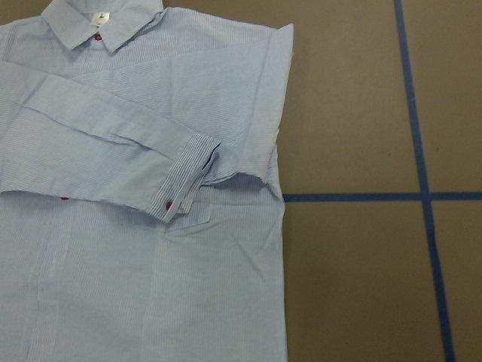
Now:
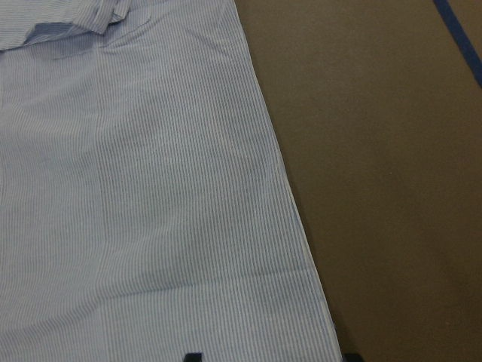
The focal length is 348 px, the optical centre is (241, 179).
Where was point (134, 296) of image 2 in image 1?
out of view
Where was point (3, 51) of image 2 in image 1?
[77, 199]
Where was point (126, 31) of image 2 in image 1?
[186, 223]
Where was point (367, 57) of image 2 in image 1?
[372, 330]
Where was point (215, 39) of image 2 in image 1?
[259, 262]
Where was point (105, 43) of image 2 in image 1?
[166, 228]
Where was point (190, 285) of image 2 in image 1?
out of view
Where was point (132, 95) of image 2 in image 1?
[181, 292]
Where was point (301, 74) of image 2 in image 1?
[318, 324]
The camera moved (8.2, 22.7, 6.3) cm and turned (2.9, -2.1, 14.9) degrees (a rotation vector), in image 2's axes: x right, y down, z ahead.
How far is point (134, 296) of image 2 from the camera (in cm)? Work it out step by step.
In image 1: out of view, so can't triangulate
Depth ~ 25.7 cm
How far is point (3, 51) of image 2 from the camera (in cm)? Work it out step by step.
In image 1: (77, 199)
Lens distortion: small
Without the rotation = (77, 199) rotated by (-2.9, 2.1, -14.9) degrees = (104, 256)
Shift in y = 256 - 51 = 205 px
Pixels from centre = 256 - 179 = 77 px
Depth = (focal length * move down - pixels from centre * move ahead) / shift = (348 * 22.7 - 77 * 6.3) / 205 = (7899.6 - 485.1) / 205 = 7414.5 / 205 = 36.2 cm
